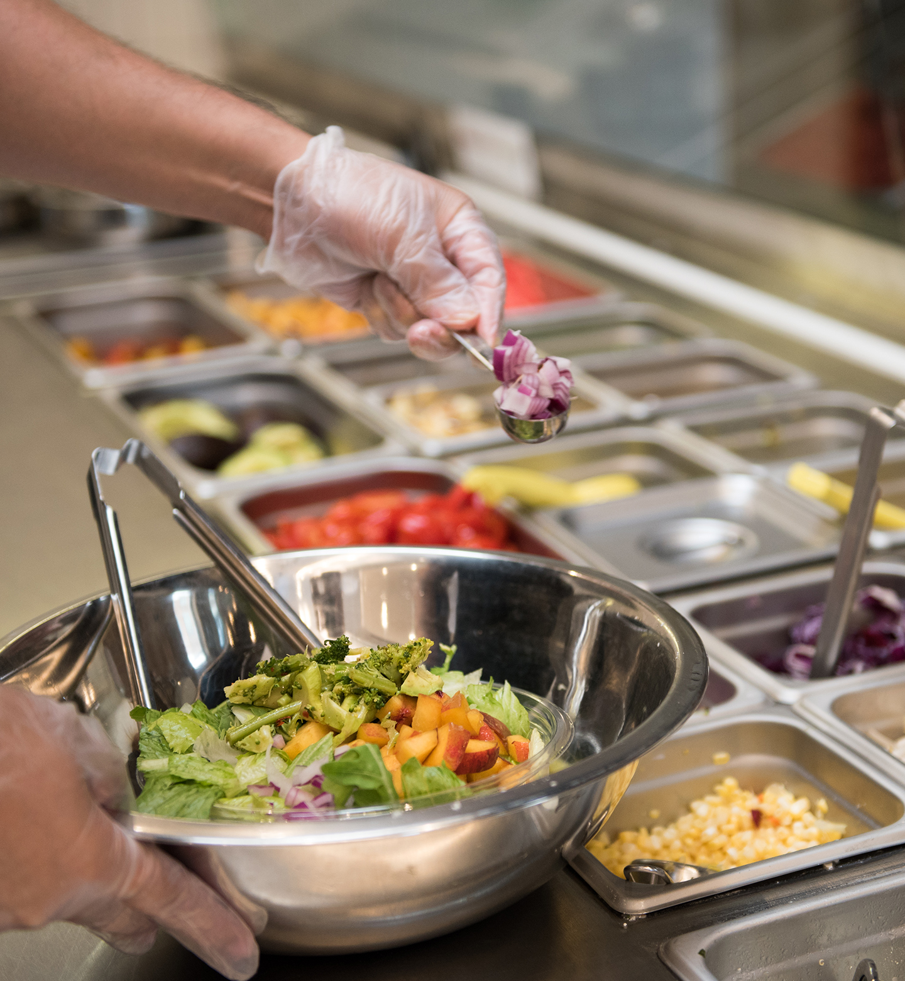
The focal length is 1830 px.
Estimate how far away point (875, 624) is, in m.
1.041
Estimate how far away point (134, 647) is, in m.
0.843
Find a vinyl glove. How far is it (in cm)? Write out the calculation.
Location: (385, 246)
Edge pixels: (278, 178), (499, 317)
Span in pixels = √((499 − 278)² + (317 − 178)²) = 261 px
Real span ≈ 14.3 cm
Distance = focal length × real span ÷ span in pixels = 1830 × 14.3 ÷ 261 = 100.3 cm
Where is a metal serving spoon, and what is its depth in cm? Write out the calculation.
Location: (504, 417)
Edge pixels: (457, 331), (545, 441)
Span in pixels = √((545 − 457)² + (441 − 331)²) = 141 px
Real span ≈ 7.2 cm
Distance = focal length × real span ÷ span in pixels = 1830 × 7.2 ÷ 141 = 93.4 cm
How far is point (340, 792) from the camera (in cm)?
73.1
